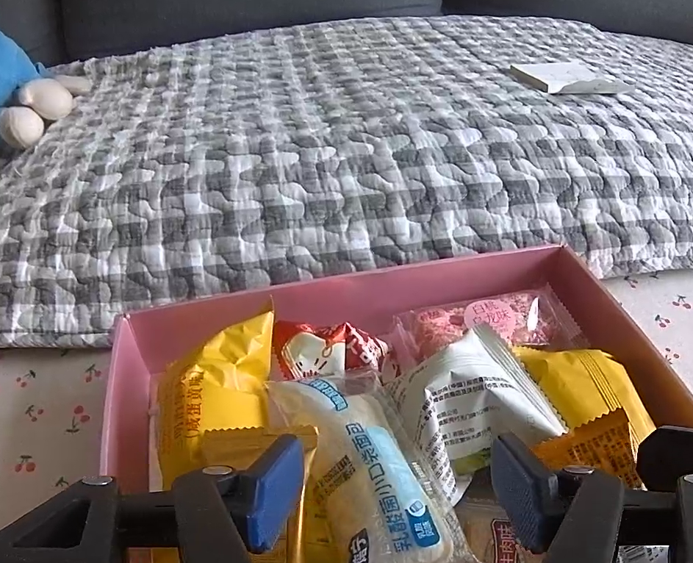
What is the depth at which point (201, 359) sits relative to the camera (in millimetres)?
223

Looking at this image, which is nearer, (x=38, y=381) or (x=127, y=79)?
(x=38, y=381)

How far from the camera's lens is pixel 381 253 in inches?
12.90

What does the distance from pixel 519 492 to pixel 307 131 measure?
1.065 ft

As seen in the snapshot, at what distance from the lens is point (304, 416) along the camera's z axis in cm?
21.2

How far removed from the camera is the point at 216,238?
32.5 centimetres

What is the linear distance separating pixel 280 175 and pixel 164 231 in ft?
0.266

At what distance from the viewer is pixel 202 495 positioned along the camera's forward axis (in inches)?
3.68

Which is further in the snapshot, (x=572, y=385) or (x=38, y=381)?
(x=38, y=381)

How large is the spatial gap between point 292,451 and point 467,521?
0.340ft

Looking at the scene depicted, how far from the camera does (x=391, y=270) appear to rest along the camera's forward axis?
288 millimetres

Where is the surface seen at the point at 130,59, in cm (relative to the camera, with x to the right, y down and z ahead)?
(-27.3, -27.7, 60.9)

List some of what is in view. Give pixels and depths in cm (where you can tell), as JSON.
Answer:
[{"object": "white-and-blue bread packet", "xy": [375, 481], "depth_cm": 18.1}, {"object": "white pouch", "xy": [471, 393], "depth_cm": 20.6}, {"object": "yellow packet", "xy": [214, 385], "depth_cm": 21.6}, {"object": "pink box", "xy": [632, 320]}]

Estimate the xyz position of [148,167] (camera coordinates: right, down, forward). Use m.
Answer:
(-0.140, -0.081, 0.364)

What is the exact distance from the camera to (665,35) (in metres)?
0.764

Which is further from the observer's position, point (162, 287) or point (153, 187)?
point (153, 187)

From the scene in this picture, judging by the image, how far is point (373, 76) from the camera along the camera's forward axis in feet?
1.602

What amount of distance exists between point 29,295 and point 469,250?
27.7 cm
